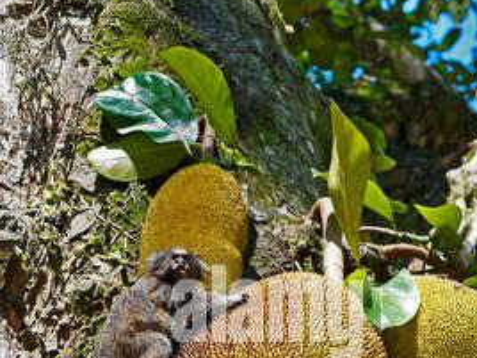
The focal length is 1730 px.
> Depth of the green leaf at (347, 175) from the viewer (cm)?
196.0
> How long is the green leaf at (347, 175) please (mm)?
181
